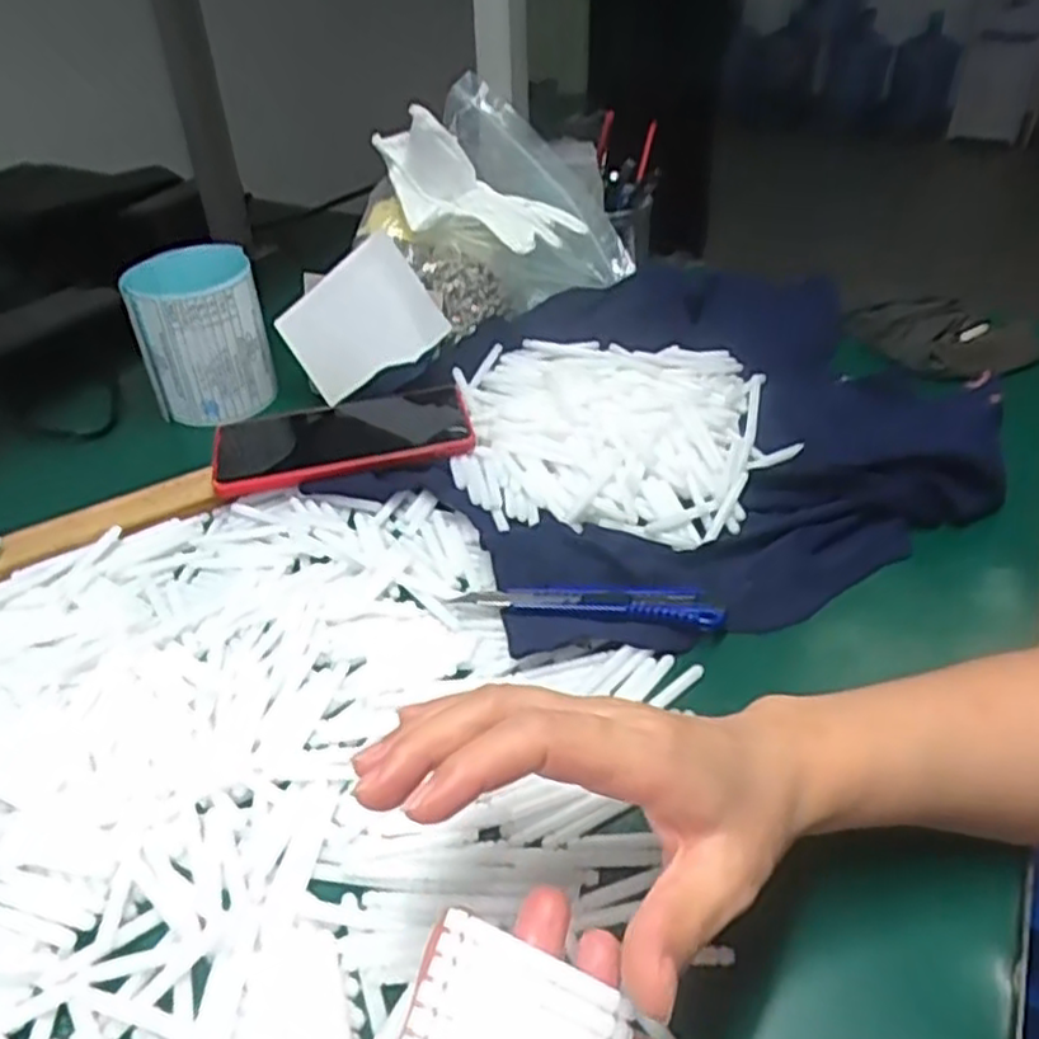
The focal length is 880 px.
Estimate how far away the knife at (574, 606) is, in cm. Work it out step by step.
Opposite edges: (470, 592), (726, 617)
Actual span across the line of sight ≈ 13.4 cm
Span in the image = √((726 − 470)² + (617 − 592)²) = 257 px
Distance = focal length × actual span / span in the image = 880 × 13.4 / 257 = 45.9 cm
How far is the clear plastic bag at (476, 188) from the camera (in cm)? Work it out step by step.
Opposite edges: (411, 105), (595, 288)
Actual span across the line of sight ≈ 19.8 cm
Span in the image = √((595 − 411)² + (288 − 105)²) = 260 px
Distance = focal length × actual span / span in the image = 880 × 19.8 / 260 = 67.0 cm
